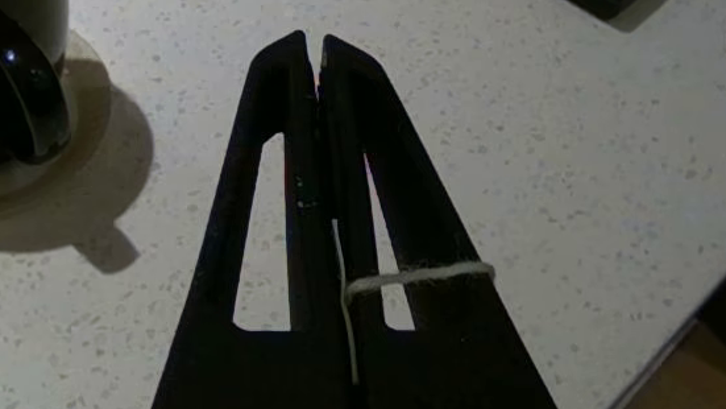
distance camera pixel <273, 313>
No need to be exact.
approx. 31 cm

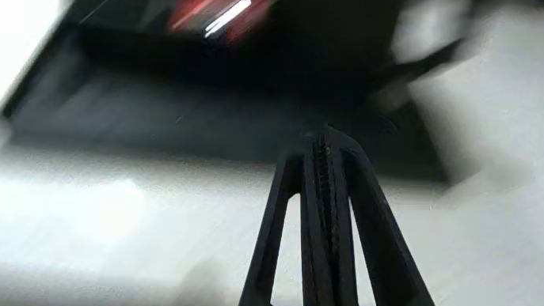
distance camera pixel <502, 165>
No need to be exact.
approx. 42 cm

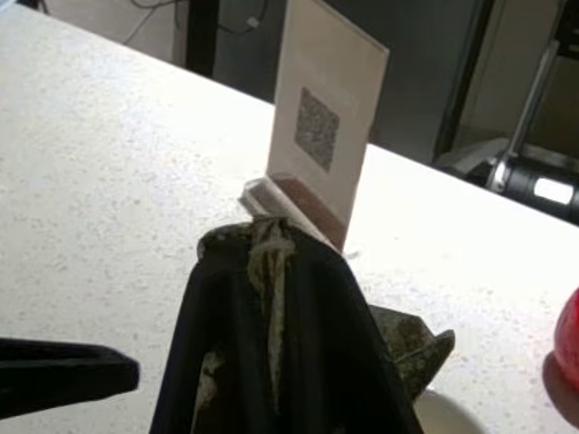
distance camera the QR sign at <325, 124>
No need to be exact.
approx. 60 cm

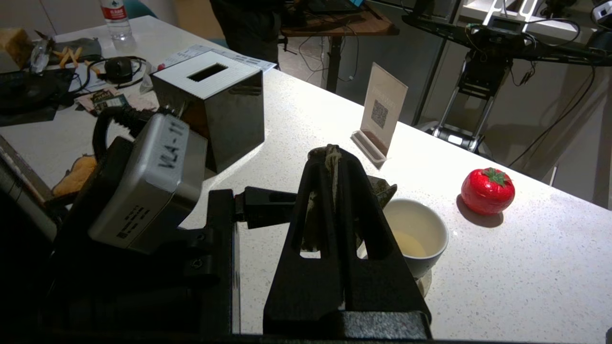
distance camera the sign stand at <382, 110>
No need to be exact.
approx. 59 cm

